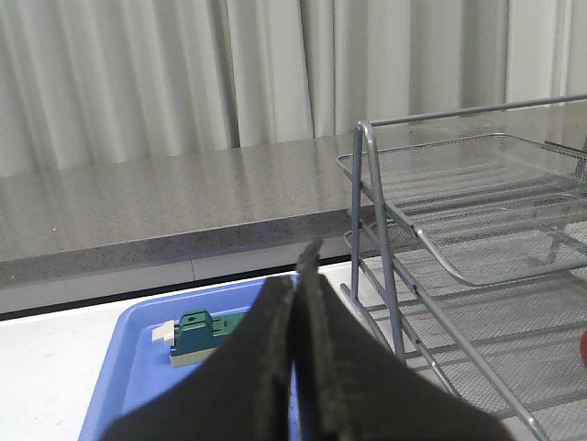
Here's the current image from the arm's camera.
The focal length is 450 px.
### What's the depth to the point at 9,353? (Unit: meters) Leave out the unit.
0.595

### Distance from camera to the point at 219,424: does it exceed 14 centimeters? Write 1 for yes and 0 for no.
0

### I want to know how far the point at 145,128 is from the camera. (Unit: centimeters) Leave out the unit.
123.1

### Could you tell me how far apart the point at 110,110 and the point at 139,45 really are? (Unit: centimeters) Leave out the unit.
18.2

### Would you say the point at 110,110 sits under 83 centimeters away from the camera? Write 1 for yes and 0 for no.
0

